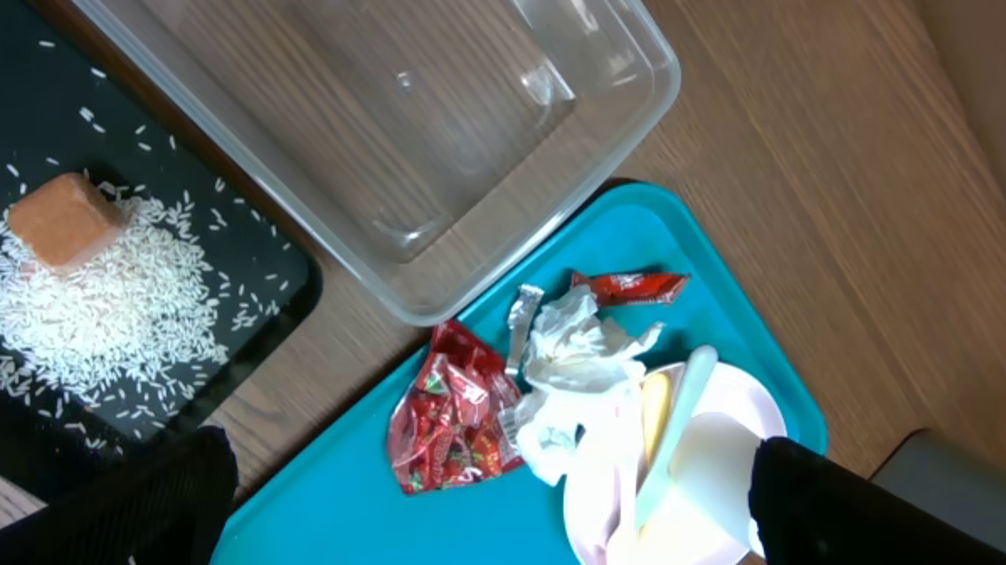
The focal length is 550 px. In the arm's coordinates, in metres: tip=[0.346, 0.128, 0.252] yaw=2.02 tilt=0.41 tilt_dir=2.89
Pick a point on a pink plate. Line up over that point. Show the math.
Pink plate: at (692, 540)
Spot straight below the gripper: (396, 285)
Error right in the image ~ 0.233 m
Error up in the image ~ -0.227 m
Image right, in the arm's axes = (cos(yaw), sin(yaw)) = (cos(2.02), sin(2.02)) = (-0.434, 0.901)
Image up, in the arm's axes = (-sin(yaw), cos(yaw)) = (-0.901, -0.434)
Move = error right * image right + error up * image up = 0.233 * (-0.434, 0.901) + (-0.227) * (-0.901, -0.434) = (0.103, 0.308) m
Target = tip + move = (0.346, 0.128) + (0.103, 0.308) = (0.449, 0.436) m
Distance to move = sqrt(0.103**2 + 0.308**2) = 0.325 m
Already lined up (within 0.02 m)? 0.325 >= 0.02, so no
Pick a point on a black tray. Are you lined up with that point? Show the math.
Black tray: at (27, 83)
Spot straight below the gripper: (396, 285)
Error right in the image ~ -0.178 m
Error up in the image ~ 0.096 m
Image right, in the arm's axes = (cos(yaw), sin(yaw)) = (cos(2.02), sin(2.02)) = (-0.434, 0.901)
Image up, in the arm's axes = (-sin(yaw), cos(yaw)) = (-0.901, -0.434)
Move = error right * image right + error up * image up = -0.178 * (-0.434, 0.901) + 0.096 * (-0.901, -0.434) = (-0.009, -0.202) m
Target = tip + move = (0.346, 0.128) + (-0.009, -0.202) = (0.337, -0.074) m
Distance to move = sqrt((-0.009)**2 + (-0.202)**2) = 0.202 m
Lined up (within 0.02 m)? 0.202 >= 0.02, so no
